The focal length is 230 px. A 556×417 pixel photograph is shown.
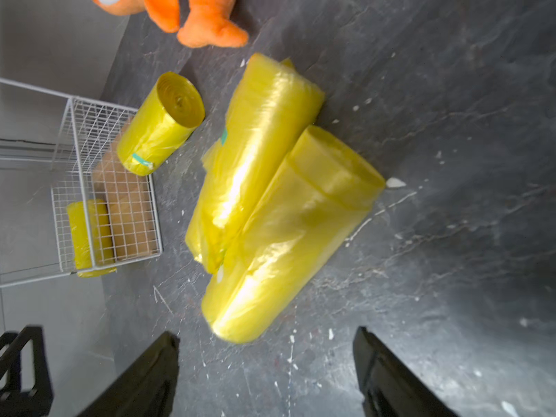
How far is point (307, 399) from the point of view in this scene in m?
0.178

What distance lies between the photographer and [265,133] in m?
0.130

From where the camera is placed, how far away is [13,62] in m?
0.382

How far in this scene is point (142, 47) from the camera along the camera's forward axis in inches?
12.64

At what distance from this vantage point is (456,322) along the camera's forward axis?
115 millimetres

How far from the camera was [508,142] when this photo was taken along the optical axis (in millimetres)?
100

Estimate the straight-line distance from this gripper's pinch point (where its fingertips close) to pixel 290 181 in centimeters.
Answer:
6.7

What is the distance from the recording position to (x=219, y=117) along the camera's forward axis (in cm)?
22.2

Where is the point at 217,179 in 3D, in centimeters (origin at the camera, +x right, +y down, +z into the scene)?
(-3.9, -1.8, 14.9)

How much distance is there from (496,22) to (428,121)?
3.9cm

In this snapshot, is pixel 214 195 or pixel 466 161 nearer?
pixel 466 161

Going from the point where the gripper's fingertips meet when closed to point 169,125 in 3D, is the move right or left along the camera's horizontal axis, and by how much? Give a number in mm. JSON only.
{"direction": "left", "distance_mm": 99}

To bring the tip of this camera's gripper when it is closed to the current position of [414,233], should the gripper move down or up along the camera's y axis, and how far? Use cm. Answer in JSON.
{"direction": "up", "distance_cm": 3.9}

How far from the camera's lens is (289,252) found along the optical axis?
0.121 m

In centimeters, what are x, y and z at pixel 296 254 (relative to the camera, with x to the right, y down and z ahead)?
(0.9, 2.2, 12.0)

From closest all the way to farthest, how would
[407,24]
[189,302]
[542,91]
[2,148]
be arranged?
[542,91], [407,24], [189,302], [2,148]

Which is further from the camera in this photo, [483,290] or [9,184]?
[9,184]

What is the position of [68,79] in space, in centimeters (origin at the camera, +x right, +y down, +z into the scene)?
(-40.7, -23.3, 44.0)

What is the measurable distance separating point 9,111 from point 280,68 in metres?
0.686

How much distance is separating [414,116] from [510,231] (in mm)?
63

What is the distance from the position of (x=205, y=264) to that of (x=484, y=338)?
15.7 cm

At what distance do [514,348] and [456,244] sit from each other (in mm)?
44

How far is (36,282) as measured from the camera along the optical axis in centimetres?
55.2

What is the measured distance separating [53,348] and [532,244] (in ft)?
2.766

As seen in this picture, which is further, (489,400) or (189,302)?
(189,302)

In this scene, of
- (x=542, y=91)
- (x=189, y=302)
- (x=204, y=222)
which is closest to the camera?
(x=542, y=91)

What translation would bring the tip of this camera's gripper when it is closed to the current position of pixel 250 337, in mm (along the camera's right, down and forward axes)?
(-17, 33, 67)
